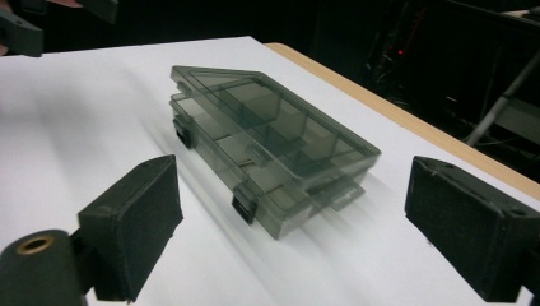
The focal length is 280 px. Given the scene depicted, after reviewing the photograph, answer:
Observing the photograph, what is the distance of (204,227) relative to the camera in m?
0.234

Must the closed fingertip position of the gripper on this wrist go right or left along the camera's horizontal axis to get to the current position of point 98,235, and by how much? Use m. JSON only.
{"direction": "left", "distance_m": 0.046}

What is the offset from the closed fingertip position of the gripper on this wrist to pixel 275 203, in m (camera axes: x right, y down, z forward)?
(-0.004, 0.032, 0.100)

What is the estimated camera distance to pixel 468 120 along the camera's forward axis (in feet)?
5.619

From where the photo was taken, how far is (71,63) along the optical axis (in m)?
0.419

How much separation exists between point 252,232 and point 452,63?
1.899m

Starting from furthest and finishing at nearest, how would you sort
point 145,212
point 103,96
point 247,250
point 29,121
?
point 103,96 → point 29,121 → point 247,250 → point 145,212

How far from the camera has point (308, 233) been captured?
9.61 inches

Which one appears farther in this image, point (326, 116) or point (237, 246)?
point (326, 116)

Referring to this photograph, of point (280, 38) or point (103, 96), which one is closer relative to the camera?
point (103, 96)

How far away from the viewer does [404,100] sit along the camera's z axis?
193.6 cm

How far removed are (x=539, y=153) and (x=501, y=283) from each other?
2107 millimetres

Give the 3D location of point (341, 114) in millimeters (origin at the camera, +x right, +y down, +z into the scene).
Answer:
(110, -58, 420)

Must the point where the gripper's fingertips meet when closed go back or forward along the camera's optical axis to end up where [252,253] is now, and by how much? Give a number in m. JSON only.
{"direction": "forward", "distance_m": 0.110}

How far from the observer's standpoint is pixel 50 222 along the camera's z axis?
217 millimetres

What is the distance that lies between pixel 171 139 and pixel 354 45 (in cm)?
156.5

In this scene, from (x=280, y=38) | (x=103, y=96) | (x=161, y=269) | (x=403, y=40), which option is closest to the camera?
(x=161, y=269)

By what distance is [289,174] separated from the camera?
0.735 feet

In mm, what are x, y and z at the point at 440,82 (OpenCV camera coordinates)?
(1078, -444, 1739)

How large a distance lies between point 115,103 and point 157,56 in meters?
0.166

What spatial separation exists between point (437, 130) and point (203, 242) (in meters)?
0.433

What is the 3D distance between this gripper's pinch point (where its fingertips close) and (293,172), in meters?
0.114

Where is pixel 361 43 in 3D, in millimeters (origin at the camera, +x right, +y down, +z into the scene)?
(537, -636, 1619)

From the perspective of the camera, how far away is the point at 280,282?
0.680 feet

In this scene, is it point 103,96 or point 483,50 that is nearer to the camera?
point 103,96

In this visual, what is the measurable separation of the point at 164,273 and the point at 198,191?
81mm

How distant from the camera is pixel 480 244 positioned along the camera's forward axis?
68 mm
